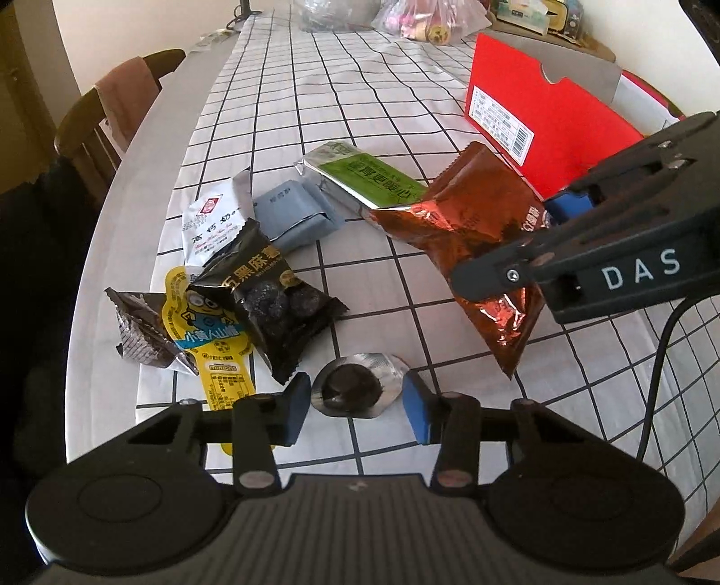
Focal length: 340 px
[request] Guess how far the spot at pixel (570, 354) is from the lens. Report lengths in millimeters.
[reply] roughly 177 millimeters
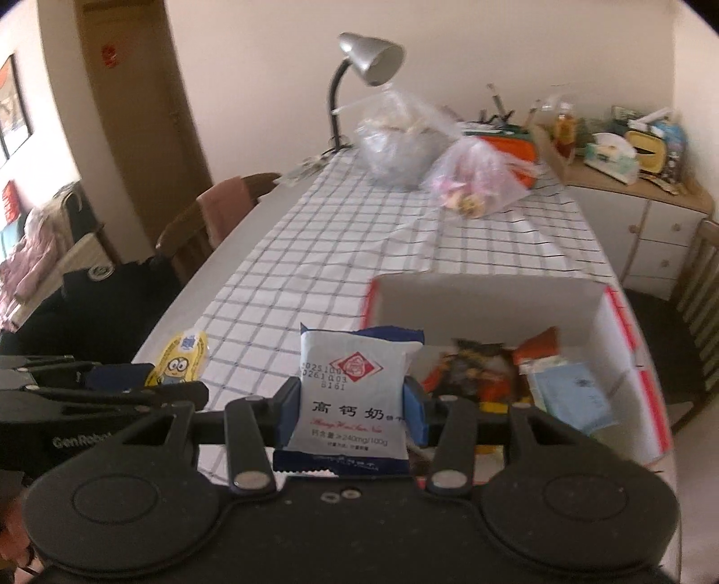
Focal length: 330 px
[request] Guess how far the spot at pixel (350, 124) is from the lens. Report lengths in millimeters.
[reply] roughly 1004 millimeters
